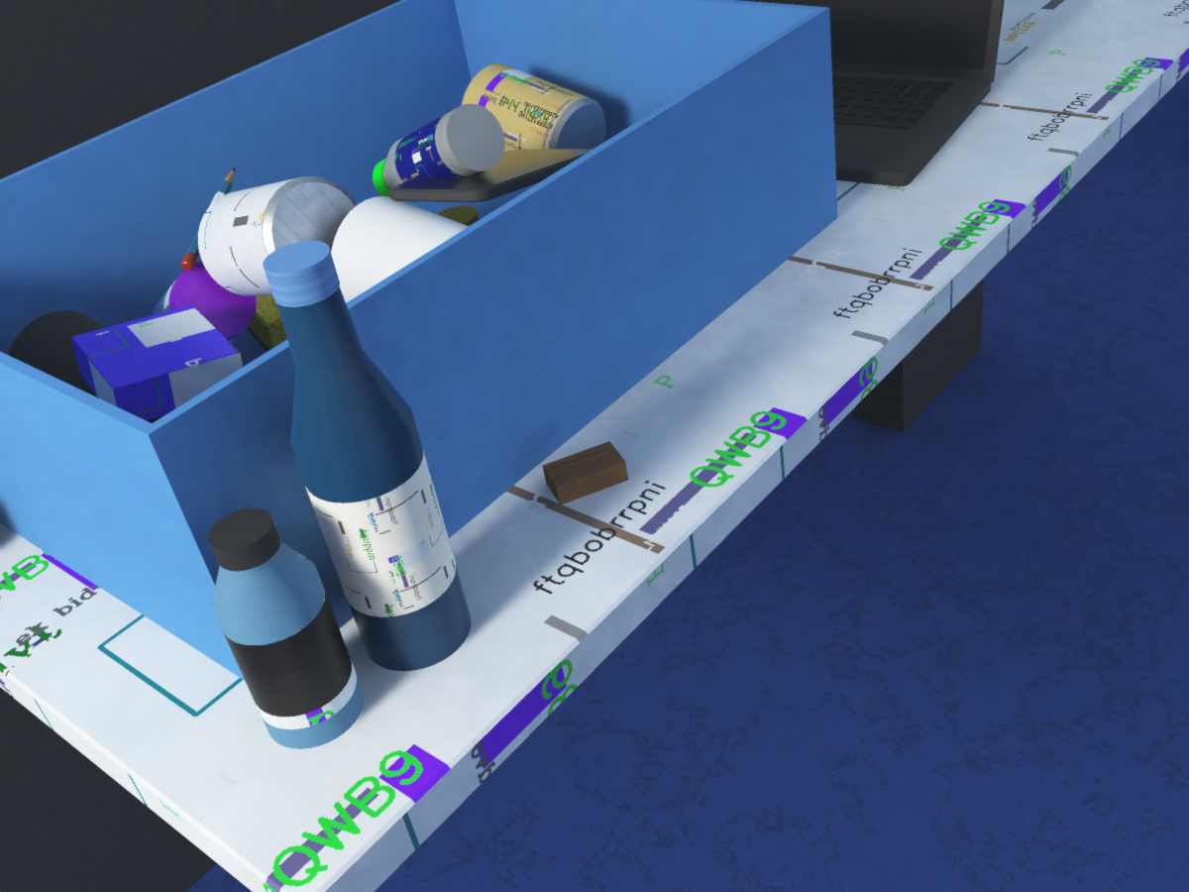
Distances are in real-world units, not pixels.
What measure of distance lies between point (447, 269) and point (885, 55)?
70.3cm

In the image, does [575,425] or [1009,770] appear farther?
[1009,770]

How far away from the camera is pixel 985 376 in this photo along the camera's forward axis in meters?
2.31

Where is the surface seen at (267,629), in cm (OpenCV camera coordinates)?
(-15.2, 8.5, 56.9)

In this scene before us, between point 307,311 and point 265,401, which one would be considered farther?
point 265,401

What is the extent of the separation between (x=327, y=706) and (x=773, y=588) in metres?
1.39

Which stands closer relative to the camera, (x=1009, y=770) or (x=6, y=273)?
(x=6, y=273)

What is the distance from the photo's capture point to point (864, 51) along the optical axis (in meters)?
1.21

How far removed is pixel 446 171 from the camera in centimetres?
80.9

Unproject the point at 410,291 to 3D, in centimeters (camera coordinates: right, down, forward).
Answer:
(-9.9, -8.3, 65.7)

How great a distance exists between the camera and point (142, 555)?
0.66 metres

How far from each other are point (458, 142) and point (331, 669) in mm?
362

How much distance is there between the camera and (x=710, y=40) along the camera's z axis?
97.6 centimetres

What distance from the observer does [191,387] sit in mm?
770

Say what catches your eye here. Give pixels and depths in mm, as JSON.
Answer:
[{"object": "box", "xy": [155, 361], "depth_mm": 767}, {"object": "phone", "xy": [490, 180], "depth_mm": 791}]

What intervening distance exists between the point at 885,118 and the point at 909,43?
0.394 ft

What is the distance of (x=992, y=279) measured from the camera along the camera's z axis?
2589 mm

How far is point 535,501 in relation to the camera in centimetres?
75.4
